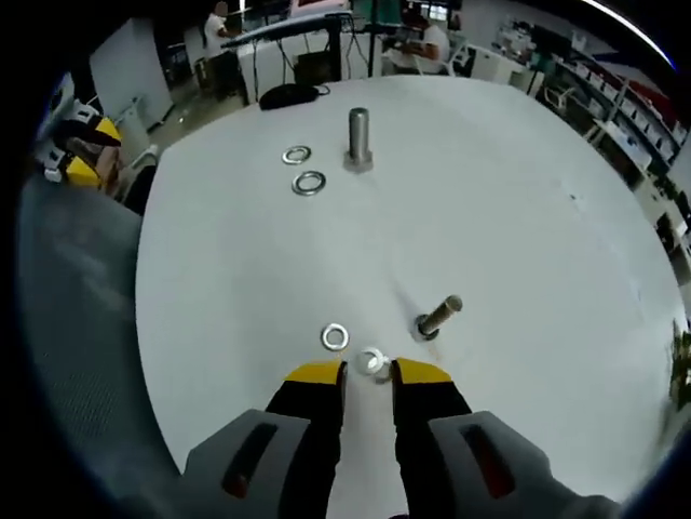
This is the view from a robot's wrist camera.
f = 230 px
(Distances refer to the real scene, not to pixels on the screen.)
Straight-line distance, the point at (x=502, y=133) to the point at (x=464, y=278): 12.9 in.
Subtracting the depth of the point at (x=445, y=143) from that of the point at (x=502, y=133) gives 1.6 in.
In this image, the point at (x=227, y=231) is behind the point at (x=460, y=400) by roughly 4.9 in.
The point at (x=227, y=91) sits 96.5 in from the camera.
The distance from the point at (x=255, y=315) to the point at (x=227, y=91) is 162.3 in.
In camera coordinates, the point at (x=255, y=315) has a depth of 6.1 in.
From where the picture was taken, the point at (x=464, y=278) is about 6.8 in away.
